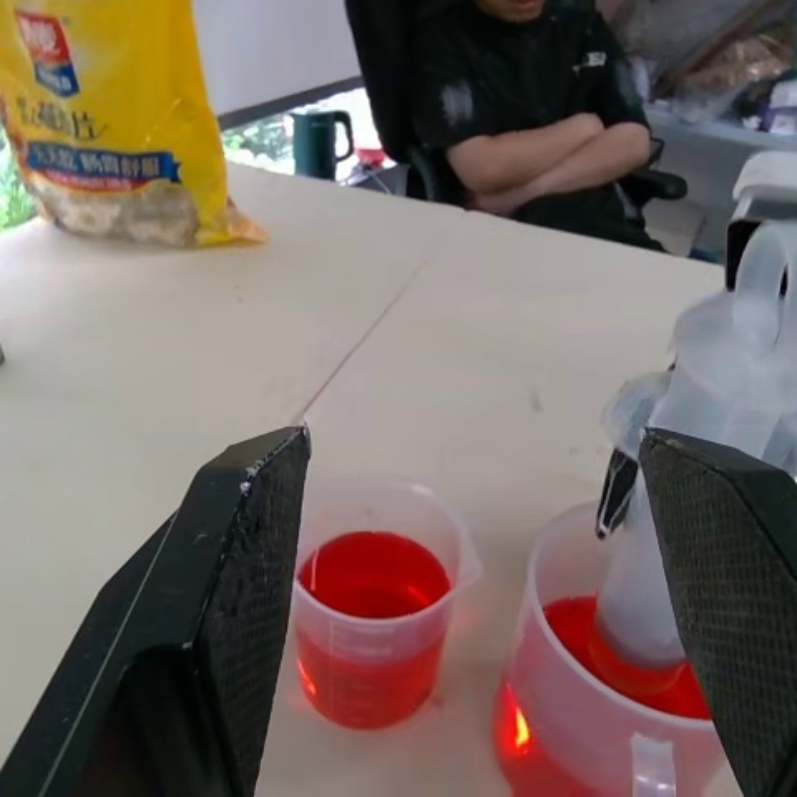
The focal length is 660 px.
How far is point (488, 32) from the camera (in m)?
1.041
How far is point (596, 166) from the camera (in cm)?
110.0
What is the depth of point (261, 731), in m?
0.074
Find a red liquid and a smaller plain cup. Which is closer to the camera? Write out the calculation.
Red liquid: at (367, 573), depth ≈ 28.8 cm
Smaller plain cup: at (367, 671), depth ≈ 25.1 cm
Compare the depths: 25.1 < 28.8
Closer to the camera: smaller plain cup
